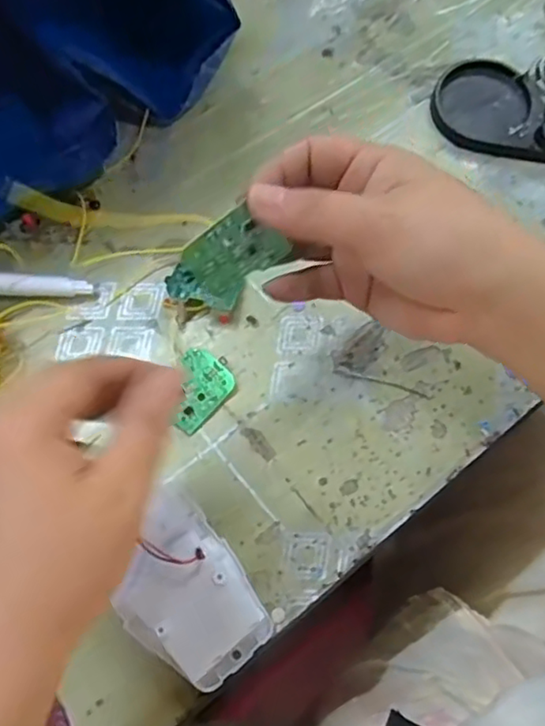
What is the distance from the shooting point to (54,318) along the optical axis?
38.5 centimetres

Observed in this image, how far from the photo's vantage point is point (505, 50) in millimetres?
458

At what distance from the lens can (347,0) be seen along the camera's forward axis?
1.424 ft

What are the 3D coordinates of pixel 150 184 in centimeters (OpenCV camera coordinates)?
(-8.0, -11.6, 42.4)

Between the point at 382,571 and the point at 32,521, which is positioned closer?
the point at 32,521

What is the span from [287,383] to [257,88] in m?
0.214

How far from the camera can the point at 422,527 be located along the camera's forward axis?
1.728 ft

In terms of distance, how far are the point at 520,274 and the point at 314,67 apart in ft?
0.901

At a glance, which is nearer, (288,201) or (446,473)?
(288,201)

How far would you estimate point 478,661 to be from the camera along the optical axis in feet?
1.169

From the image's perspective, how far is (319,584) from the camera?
0.325m

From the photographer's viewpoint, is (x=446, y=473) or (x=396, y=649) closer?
(x=446, y=473)

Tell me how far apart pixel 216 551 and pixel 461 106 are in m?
0.333

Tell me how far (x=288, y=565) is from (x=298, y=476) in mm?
49

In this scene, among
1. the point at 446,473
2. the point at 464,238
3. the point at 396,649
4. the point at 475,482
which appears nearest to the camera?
the point at 464,238

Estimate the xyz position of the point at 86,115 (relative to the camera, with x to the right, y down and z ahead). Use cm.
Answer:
(-11.7, -15.4, 40.9)

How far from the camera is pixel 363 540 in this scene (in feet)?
1.096

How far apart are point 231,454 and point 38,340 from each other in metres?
0.136

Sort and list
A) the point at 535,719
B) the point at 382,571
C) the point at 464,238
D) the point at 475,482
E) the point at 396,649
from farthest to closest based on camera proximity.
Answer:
the point at 382,571, the point at 475,482, the point at 396,649, the point at 535,719, the point at 464,238

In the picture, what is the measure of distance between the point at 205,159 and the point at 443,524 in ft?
1.102

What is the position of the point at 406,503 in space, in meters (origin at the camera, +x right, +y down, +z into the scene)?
(0.073, 0.077, 0.340)

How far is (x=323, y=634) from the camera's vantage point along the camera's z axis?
782 millimetres

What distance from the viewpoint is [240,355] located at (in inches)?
14.80
